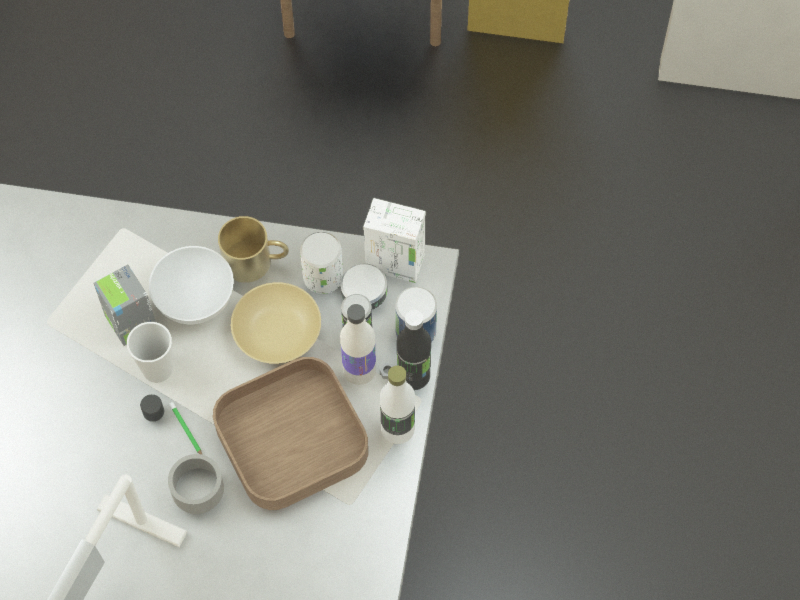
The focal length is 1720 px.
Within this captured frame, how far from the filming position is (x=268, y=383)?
3060 mm

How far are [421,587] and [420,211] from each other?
1079 mm

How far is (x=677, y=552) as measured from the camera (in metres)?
3.81

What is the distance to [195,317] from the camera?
10.249 ft

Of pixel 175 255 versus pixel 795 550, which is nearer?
pixel 175 255

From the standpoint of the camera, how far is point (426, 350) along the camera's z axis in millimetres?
2944

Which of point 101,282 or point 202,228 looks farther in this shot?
point 202,228

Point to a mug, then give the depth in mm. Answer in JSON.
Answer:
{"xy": [247, 248], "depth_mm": 3194}

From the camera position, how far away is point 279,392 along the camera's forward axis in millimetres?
3059

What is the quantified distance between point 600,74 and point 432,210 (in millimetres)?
591

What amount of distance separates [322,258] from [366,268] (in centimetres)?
10.9

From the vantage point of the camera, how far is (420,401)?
3.05 metres

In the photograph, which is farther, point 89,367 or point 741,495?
point 741,495

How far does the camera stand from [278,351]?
10.154 ft

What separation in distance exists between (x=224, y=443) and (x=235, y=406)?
100 mm

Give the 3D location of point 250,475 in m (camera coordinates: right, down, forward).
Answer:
(-0.260, 0.306, 2.987)

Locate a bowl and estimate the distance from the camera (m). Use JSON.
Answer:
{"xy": [275, 322], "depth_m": 3.122}

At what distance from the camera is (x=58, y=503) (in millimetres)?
2971

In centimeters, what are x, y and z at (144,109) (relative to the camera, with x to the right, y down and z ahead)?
(-64.8, -48.3, 435.3)
